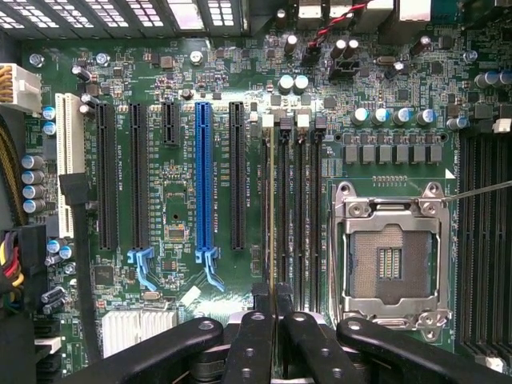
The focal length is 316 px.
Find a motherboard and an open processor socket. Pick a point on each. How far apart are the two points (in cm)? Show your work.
Motherboard: at (177, 129), depth ≈ 19.2 cm
Open processor socket: at (391, 259), depth ≈ 19.8 cm
Gap across the image ≈ 15.6 cm
Depth gap = 19.8 − 19.2 = 0.6 cm
Straight-line distance = √(gap across the image² + depth gap²) = √(15.6² + 0.6²) = 15.6 cm
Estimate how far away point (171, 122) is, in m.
0.188
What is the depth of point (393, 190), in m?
0.198
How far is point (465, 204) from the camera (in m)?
0.196
